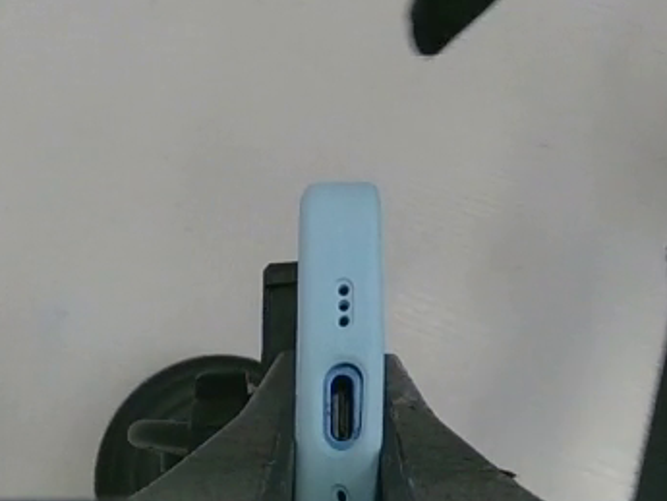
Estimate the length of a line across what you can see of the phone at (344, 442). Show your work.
Real span ≈ 1.1 cm
Edges: (296, 442), (381, 442)
Apparent span = 381 − 296 = 85 px
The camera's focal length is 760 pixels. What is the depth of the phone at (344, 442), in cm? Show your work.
Distance = focal length × real span ÷ apparent span = 760 × 1.1 ÷ 85 = 9.8 cm
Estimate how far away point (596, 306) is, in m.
0.404
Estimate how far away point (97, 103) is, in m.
0.438
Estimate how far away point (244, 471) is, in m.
0.088
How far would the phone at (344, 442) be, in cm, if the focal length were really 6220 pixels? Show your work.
Distance = focal length × real span ÷ apparent span = 6220 × 1.1 ÷ 85 = 80.5 cm
